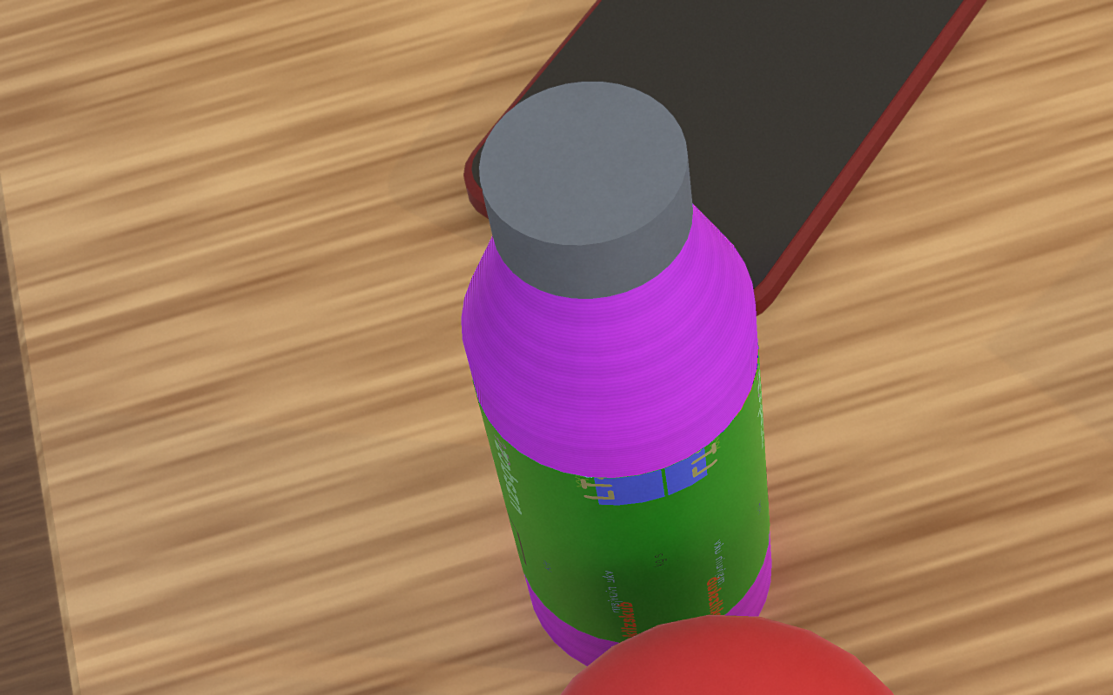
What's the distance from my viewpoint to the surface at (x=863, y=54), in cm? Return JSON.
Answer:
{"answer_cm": 46.6}
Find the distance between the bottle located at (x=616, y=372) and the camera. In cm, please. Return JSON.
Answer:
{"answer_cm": 32.2}
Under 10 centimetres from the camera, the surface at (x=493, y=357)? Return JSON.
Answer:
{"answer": false}
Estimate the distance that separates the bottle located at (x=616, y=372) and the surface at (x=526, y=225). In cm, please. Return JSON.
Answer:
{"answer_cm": 3.0}
